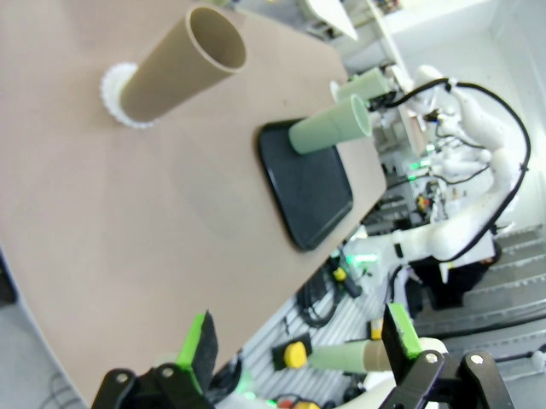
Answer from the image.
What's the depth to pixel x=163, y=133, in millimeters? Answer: around 445mm
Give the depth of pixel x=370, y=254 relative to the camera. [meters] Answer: around 1.060m
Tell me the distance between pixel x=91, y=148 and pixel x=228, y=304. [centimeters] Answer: around 29.1cm
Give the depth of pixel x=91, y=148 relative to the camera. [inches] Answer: around 13.1in
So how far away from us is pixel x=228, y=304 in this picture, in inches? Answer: around 17.7in
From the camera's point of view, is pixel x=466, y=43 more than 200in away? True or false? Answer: false
